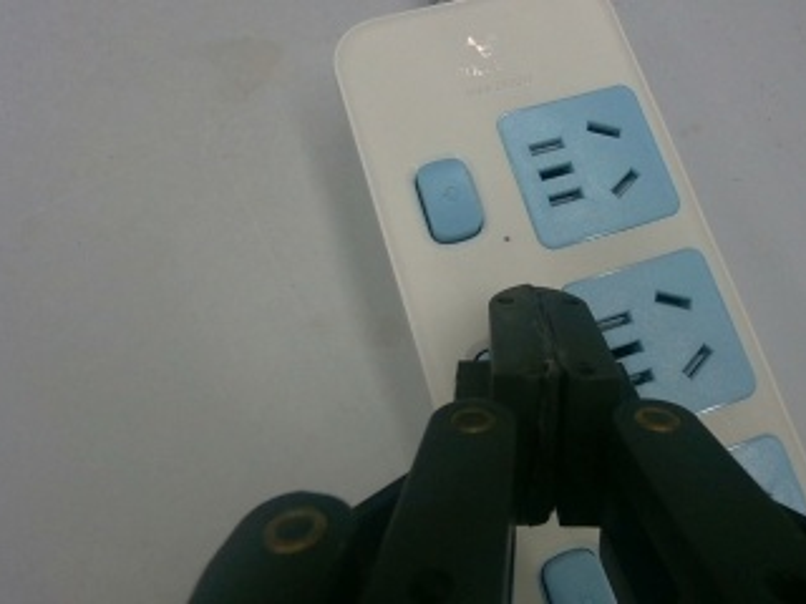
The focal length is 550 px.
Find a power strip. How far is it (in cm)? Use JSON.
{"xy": [532, 192], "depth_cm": 11.9}
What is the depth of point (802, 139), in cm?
16.0
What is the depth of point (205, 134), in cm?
14.8
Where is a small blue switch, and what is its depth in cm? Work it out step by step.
Position in the image: (447, 192)
Edges: (437, 163), (463, 239)
Apparent size = √((463 - 437)² + (239 - 163)²) = 80 px
Actual size ≈ 1.8 cm
Distance = focal length × actual size / apparent size = 550 × 1.8 / 80 = 12.4 cm
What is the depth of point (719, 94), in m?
0.162
